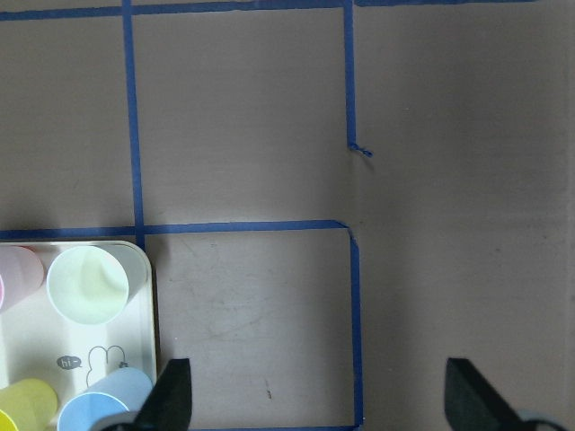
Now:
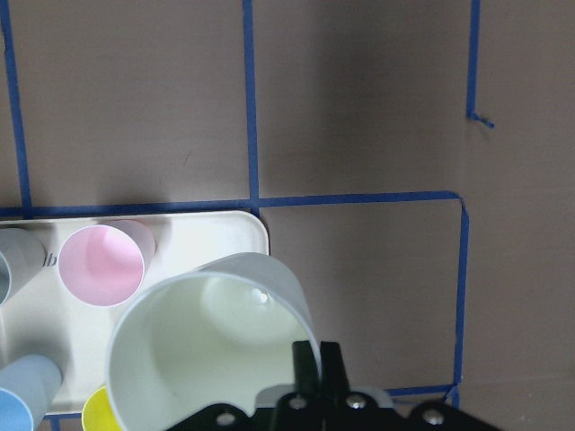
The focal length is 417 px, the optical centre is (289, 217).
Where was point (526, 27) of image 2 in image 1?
[404, 57]
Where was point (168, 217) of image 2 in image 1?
[54, 245]
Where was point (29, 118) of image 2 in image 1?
out of view
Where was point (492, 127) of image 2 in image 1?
[371, 155]
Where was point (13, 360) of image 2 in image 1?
out of view
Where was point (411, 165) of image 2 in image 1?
[296, 194]
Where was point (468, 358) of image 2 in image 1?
[368, 398]
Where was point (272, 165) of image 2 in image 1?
[157, 194]
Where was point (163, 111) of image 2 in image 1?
[54, 143]
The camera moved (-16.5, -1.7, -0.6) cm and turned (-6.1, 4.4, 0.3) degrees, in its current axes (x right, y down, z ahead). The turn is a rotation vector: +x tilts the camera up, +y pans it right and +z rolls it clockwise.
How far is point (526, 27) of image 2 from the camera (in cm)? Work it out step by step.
Same point in image 1: (404, 57)
Lens distortion: small
With the camera's turn undone = (404, 57) rotated by (6.1, -4.4, -0.3) degrees = (374, 7)
Disparity in x = 374 − 526 = -152 px
Pixels from centre = 374 − 289 = 85 px
Depth = (focal length × move right − pixels from centre × move ahead) / disparity = (417 × (-16.5) − 85 × (-0.6)) / (-152) = (-6880.5 − (-51)) / (-152) = -6829.5 / (-152) = 44.9 cm
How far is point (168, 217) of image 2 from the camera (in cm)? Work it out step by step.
Same point in image 1: (54, 245)
Lens distortion: small
With the camera's turn undone = (54, 245) rotated by (6.1, -4.4, -0.3) degrees = (10, 202)
Disparity in x = 10 − 168 = -158 px
Pixels from centre = 10 − 289 = -279 px
Depth = (focal length × move right − pixels from centre × move ahead) / disparity = (417 × (-16.5) − (-279) × (-0.6)) / (-158) = (-6880.5 − 167.4) / (-158) = -7047.9 / (-158) = 44.6 cm
